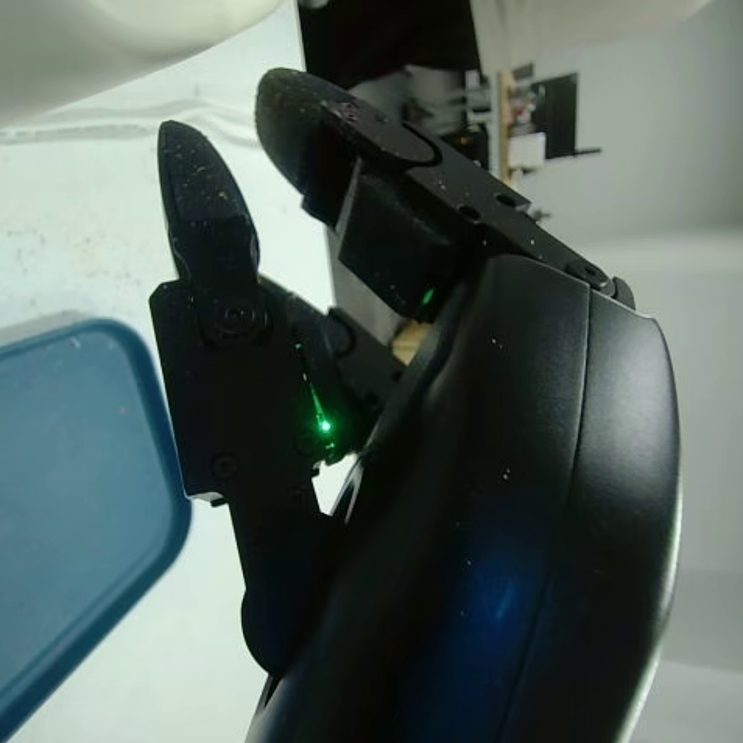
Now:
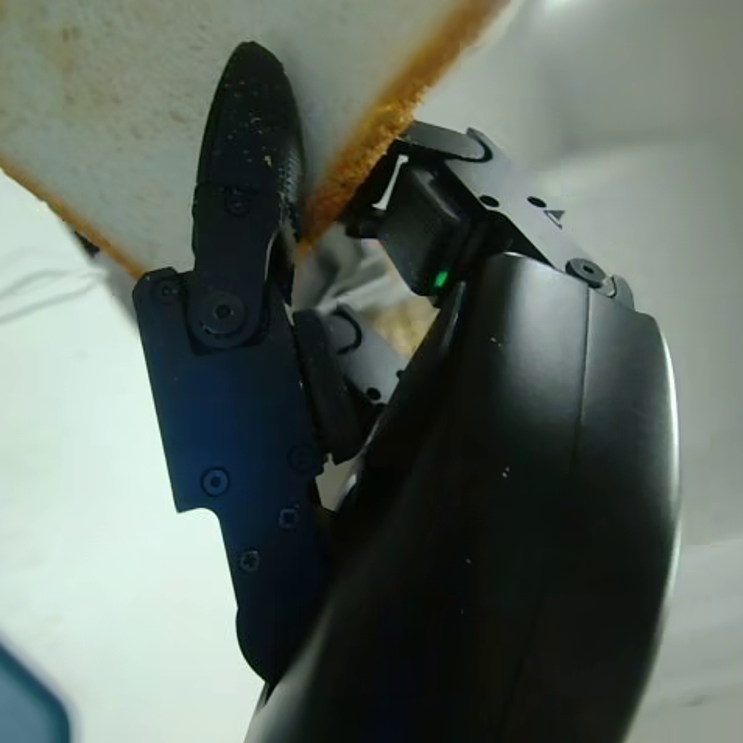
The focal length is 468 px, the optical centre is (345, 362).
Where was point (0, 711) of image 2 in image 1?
[148, 484]
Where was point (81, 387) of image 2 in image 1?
[276, 237]
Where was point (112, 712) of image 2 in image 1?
[214, 534]
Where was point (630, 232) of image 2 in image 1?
out of view
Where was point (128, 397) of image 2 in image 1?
[301, 268]
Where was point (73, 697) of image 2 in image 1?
[195, 504]
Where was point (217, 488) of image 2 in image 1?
on the gripper
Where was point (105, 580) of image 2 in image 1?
hidden
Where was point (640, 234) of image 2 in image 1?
out of view
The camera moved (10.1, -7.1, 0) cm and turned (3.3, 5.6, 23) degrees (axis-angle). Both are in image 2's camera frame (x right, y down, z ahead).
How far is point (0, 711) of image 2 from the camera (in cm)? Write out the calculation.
In image 1: (148, 484)
Lens distortion: too large to triangulate
Estimated depth ≈ 27.4 cm
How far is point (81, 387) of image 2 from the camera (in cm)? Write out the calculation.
In image 1: (276, 237)
Lens distortion: small
With the camera's turn undone = (276, 237) rotated by (-3.3, -5.6, -23) degrees = (192, 308)
Disparity in x = 192 − 81 = 111 px
Pixels from centre = 192 − 345 = -153 px
Depth = (focal length × move right − pixels from centre × move ahead) / disparity = (468 × 10.1 − (-153) × 0) / 111 = (4726.8 − 0) / 111 = 4726.8 / 111 = 42.6 cm
